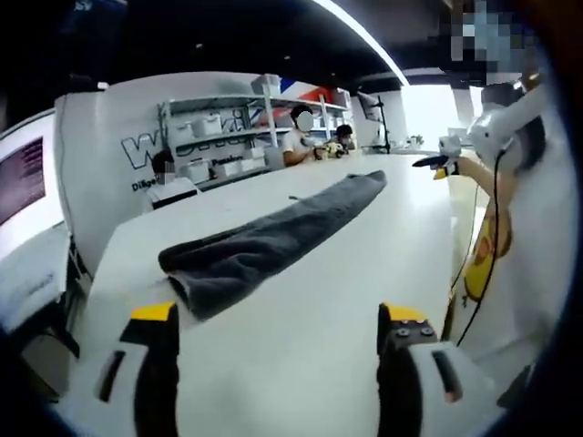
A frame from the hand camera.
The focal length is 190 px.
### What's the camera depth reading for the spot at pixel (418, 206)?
approximately 0.36 meters

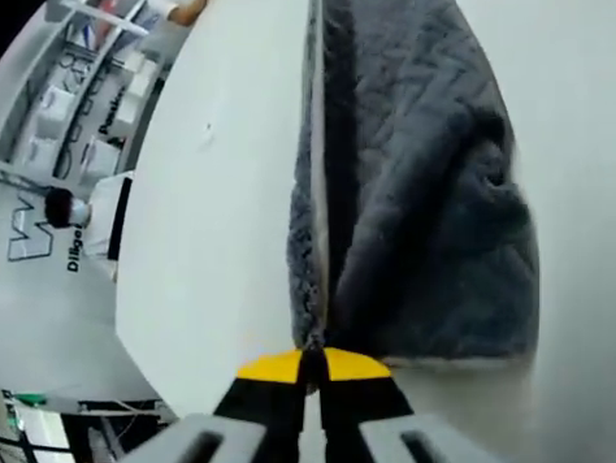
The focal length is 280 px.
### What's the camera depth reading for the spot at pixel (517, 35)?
approximately 0.12 meters

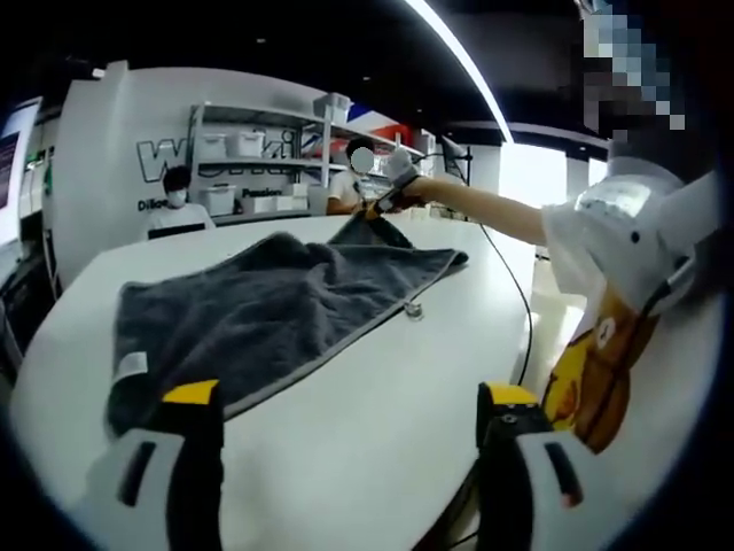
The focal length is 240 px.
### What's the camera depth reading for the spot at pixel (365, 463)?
approximately 0.11 meters

